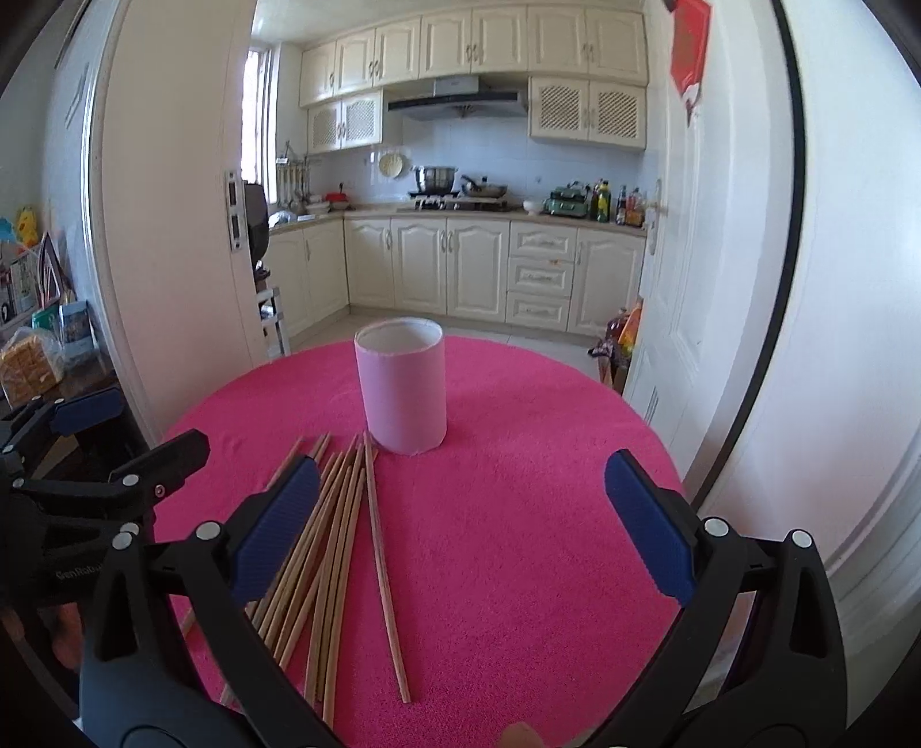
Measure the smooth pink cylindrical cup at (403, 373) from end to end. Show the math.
Actual span ~ 12.6 cm
Opposite edges: (396, 318), (414, 454)
Span in the image = sqrt((414 - 396)**2 + (454 - 318)**2) = 137 px
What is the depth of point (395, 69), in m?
1.737
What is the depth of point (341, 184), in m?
2.529
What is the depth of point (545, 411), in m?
0.378
